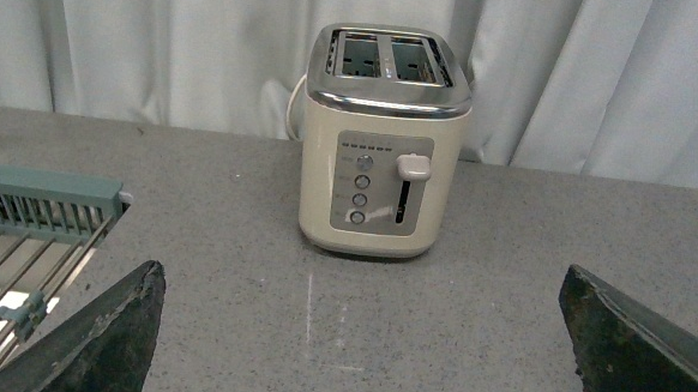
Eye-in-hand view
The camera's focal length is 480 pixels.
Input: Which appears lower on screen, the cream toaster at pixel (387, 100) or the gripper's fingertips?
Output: The gripper's fingertips.
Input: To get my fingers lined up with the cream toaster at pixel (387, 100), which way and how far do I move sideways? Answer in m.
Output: 0.052 m right.
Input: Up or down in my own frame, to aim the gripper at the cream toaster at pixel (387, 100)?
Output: Down.
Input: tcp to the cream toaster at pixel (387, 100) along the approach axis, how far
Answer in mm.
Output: 307 mm.
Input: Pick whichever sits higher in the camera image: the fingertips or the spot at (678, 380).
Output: The fingertips.
